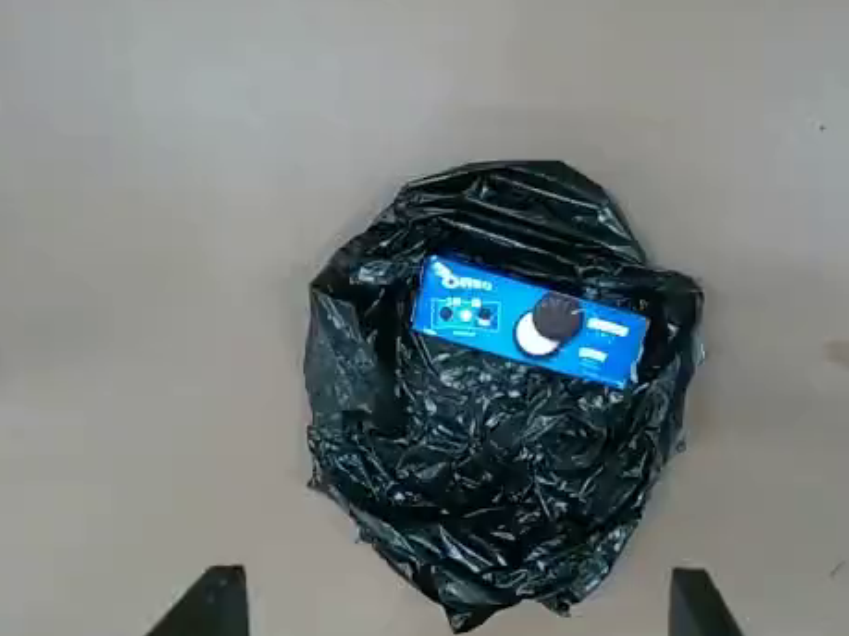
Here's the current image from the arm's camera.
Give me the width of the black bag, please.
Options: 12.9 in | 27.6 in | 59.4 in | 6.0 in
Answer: 12.9 in
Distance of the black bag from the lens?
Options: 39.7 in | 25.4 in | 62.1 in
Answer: 25.4 in
